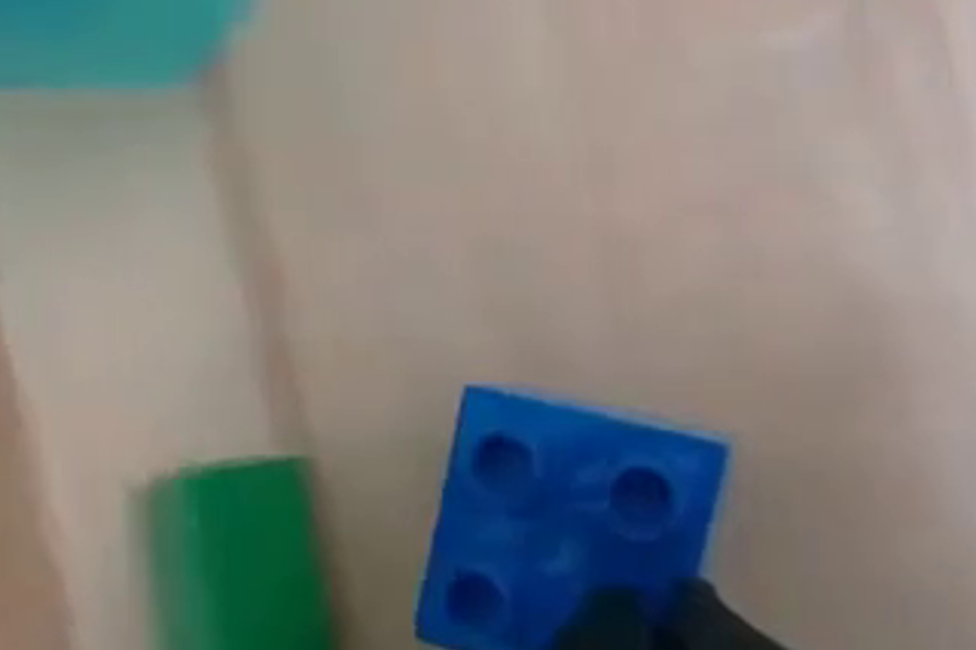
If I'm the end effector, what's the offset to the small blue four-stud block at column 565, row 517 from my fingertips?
Left 1.0 cm, up 1.1 cm, forward 0.2 cm.

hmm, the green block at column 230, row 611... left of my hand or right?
Left.

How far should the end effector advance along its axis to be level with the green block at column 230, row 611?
0.6 cm.

